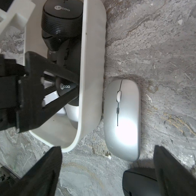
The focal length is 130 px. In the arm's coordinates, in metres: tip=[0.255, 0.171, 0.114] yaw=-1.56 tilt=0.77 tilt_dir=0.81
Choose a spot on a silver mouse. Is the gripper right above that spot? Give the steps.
Silver mouse: at (122, 119)
Going straight down, the gripper lands at: (151, 121)
Gap right in the image ~ -0.033 m
Gap up in the image ~ 0.002 m
Image right, in the arm's axes = (cos(yaw), sin(yaw)) = (cos(-1.56), sin(-1.56)) = (0.011, -1.000)
Image up, in the arm's axes = (-sin(yaw), cos(yaw)) = (1.000, 0.011)
Move = gap right * image right + gap up * image up = -0.033 * (0.011, -1.000) + 0.002 * (1.000, 0.011) = (0.002, 0.033) m
Target = tip + move = (0.255, 0.171) + (0.002, 0.033) = (0.257, 0.204) m
Length of the move = sqrt(0.002**2 + 0.033**2) = 0.033 m
Lined up (within 0.02 m)? 0.033 >= 0.02, so no
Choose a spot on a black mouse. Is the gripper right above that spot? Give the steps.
Black mouse: at (139, 181)
Going straight down, the gripper lands at: (151, 121)
Gap right in the image ~ -0.010 m
Gap up in the image ~ -0.068 m
Image right, in the arm's axes = (cos(yaw), sin(yaw)) = (cos(-1.56), sin(-1.56)) = (0.011, -1.000)
Image up, in the arm's axes = (-sin(yaw), cos(yaw)) = (1.000, 0.011)
Move = gap right * image right + gap up * image up = -0.010 * (0.011, -1.000) + (-0.068) * (1.000, 0.011) = (-0.068, 0.009) m
Target = tip + move = (0.255, 0.171) + (-0.068, 0.009) = (0.187, 0.180) m
Length of the move = sqrt((-0.068)**2 + 0.009**2) = 0.069 m
Lined up (within 0.02 m)? 0.069 >= 0.02, so no
